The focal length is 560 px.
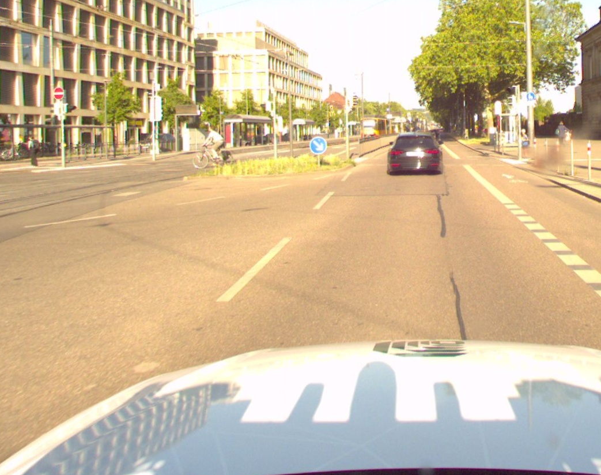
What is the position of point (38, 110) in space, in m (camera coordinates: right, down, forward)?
(-23.59, -11.96, 56.25)

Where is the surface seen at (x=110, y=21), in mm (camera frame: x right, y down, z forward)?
(-21329, -24635, 66341)

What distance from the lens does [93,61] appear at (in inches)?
2491

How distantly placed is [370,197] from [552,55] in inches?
1878

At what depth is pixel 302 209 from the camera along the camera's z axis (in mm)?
11296

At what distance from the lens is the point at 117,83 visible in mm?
55782

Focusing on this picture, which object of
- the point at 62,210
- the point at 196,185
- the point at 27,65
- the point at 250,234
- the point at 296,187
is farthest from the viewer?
the point at 27,65

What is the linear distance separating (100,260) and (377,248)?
335 centimetres

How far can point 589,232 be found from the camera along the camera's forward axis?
7.79m

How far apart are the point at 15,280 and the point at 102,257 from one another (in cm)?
108

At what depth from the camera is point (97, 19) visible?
63.6 m

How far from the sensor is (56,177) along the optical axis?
76.8 ft

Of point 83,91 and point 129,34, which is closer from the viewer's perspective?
point 83,91

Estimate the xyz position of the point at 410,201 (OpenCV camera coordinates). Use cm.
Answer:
(241, -74, 1194)

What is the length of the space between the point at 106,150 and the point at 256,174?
786 inches

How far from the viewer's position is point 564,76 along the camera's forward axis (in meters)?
54.3

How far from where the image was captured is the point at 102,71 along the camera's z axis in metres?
65.5

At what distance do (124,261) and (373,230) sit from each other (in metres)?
3.48

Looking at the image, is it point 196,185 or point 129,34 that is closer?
point 196,185

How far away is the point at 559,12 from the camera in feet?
166

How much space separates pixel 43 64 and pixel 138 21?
1857cm

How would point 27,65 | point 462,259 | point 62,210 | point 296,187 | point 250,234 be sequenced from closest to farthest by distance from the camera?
point 462,259, point 250,234, point 62,210, point 296,187, point 27,65

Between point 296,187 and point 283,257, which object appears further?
point 296,187
